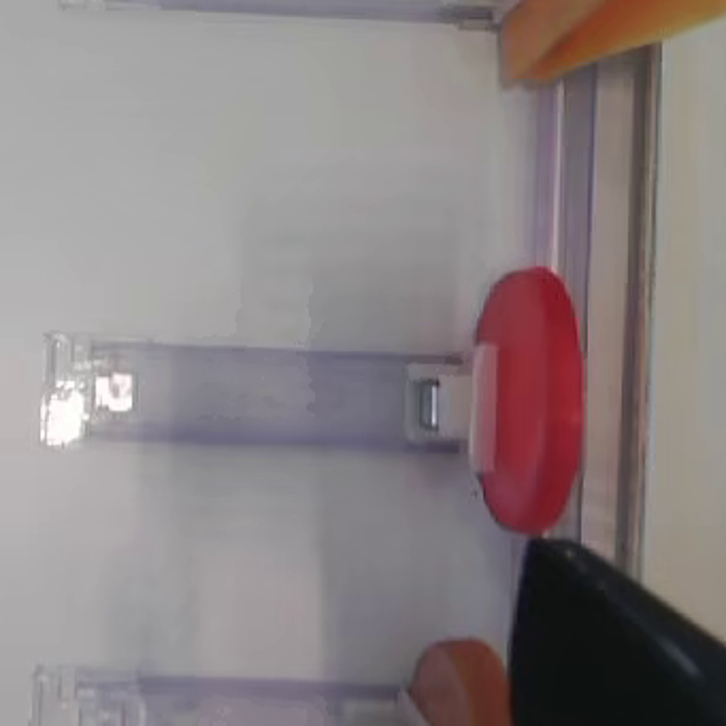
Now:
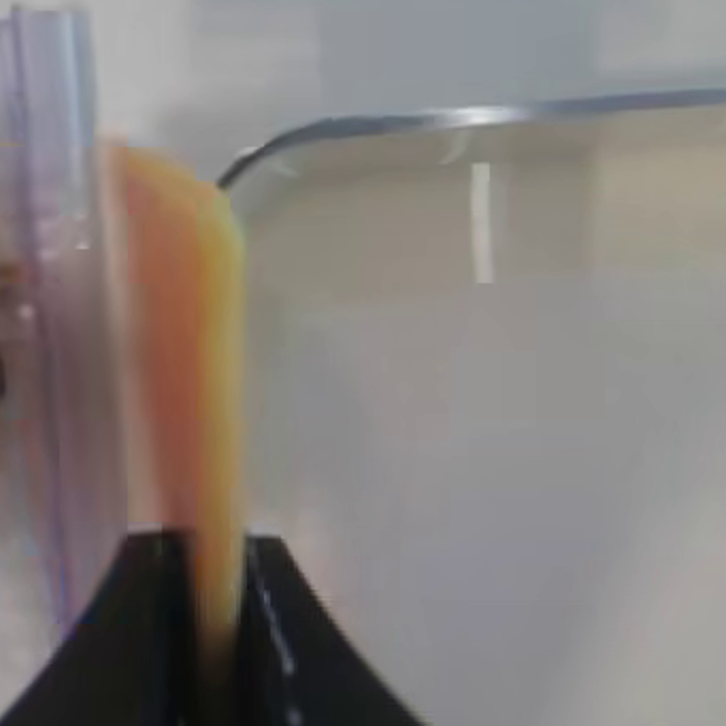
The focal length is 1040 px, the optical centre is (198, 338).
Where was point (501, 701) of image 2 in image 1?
out of view
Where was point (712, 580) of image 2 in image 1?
out of view
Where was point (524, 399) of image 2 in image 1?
out of view
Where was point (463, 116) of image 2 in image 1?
out of view
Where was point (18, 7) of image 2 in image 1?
out of view
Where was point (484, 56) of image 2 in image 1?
out of view
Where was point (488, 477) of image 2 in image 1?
out of view
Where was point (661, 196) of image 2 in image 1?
out of view
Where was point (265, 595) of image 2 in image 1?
on the gripper
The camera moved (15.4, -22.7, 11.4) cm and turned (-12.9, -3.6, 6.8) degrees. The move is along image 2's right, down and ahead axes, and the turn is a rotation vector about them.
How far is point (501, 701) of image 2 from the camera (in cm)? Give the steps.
In image 1: out of view, so can't triangulate
Depth ≈ 22.7 cm
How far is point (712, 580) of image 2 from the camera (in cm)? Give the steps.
In image 1: out of view, so can't triangulate
Depth ≈ 21.9 cm
